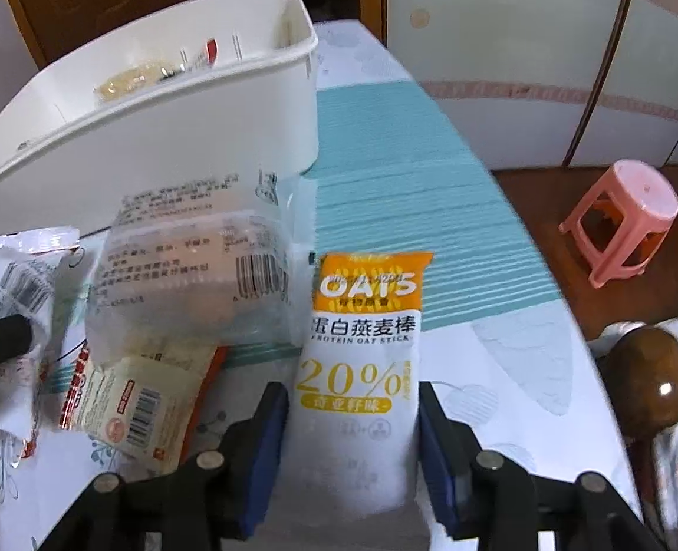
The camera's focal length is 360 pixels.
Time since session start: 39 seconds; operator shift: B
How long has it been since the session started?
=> It has been 39 seconds since the session started.
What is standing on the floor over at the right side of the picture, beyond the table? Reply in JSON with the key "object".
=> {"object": "pink stool"}
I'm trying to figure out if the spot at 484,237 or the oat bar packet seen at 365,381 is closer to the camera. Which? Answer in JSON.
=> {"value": "oat bar packet seen at 365,381"}
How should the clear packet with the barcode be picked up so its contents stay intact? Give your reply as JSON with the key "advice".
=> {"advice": "Grip it gently and avoid squeezing hard, since the soft wrapper gives little protection to what is inside."}
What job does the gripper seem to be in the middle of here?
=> Sorting packaged snacks
